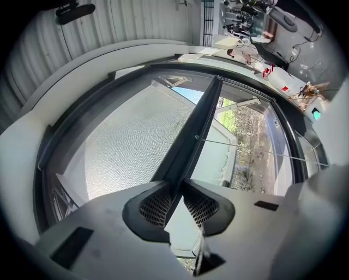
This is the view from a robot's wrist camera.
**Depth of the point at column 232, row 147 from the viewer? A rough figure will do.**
About 0.52 metres.

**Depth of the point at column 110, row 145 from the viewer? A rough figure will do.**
About 0.32 metres.

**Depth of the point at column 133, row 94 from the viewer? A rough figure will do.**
About 0.44 metres.

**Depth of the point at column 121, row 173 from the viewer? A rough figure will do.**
About 0.29 metres.

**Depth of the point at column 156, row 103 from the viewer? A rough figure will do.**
About 0.48 metres.

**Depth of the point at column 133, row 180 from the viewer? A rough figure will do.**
About 0.30 metres.

